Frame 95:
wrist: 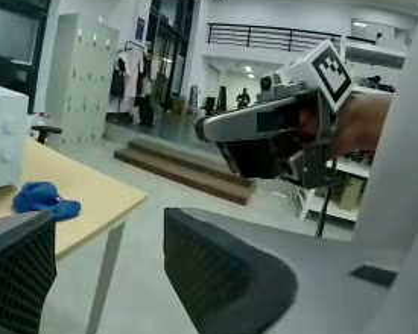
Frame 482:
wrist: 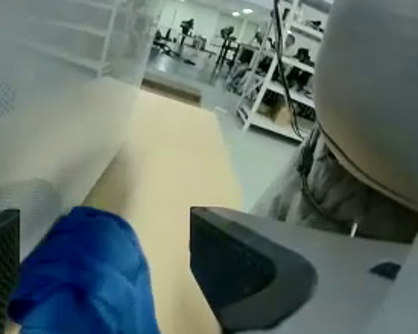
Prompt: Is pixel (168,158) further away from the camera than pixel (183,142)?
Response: No

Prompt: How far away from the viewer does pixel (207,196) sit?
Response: Roughly 1.4 ft

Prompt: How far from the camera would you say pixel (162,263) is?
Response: Roughly 0.9 ft

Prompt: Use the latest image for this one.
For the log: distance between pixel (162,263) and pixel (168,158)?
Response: Roughly 0.7 ft

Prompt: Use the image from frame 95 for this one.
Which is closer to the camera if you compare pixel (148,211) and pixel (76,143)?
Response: Pixel (148,211)

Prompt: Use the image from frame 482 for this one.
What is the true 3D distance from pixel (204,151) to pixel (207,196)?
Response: Roughly 0.5 ft

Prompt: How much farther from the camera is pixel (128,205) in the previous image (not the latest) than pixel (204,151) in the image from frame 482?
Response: 0.3 ft

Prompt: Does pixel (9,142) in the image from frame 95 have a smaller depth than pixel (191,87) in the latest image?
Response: Yes

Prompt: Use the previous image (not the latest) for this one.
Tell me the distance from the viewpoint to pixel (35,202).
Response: Roughly 1.4 ft

